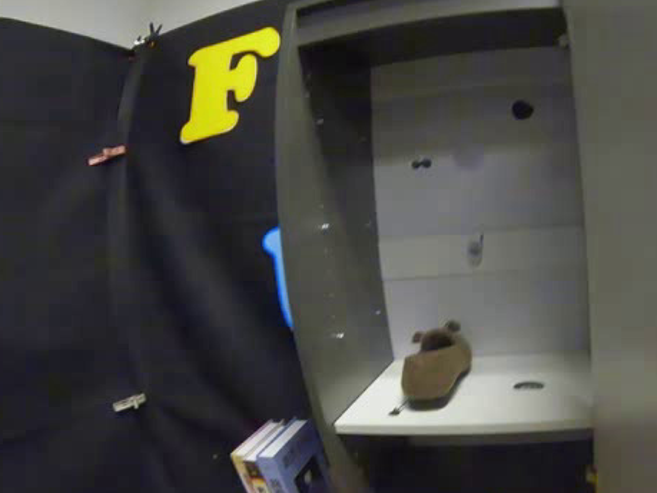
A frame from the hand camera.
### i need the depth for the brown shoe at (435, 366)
536 mm

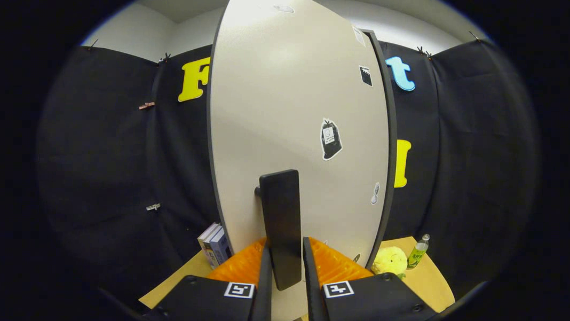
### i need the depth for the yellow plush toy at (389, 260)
441 mm

